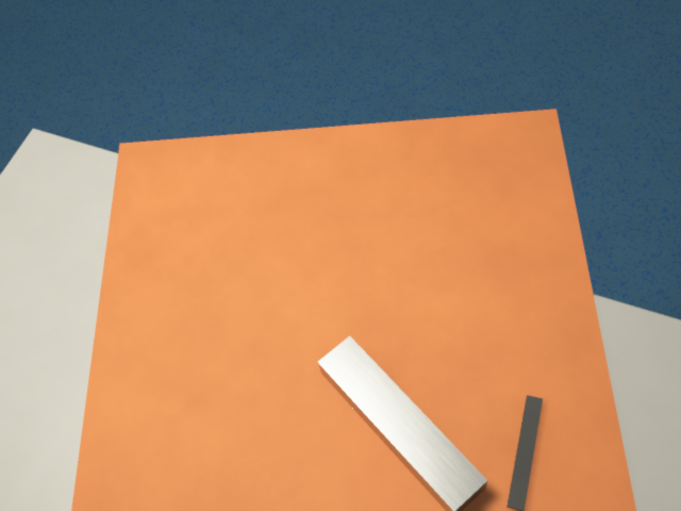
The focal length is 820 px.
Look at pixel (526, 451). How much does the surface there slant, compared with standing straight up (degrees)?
~90°
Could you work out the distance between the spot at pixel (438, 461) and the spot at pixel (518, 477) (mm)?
~61 mm
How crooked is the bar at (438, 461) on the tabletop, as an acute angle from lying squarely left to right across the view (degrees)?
~50°
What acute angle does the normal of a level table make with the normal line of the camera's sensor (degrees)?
~30°
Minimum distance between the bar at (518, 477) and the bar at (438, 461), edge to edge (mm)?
~17 mm
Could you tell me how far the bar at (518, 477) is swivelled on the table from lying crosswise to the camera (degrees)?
~74°
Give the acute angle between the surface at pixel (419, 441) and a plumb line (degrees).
~90°
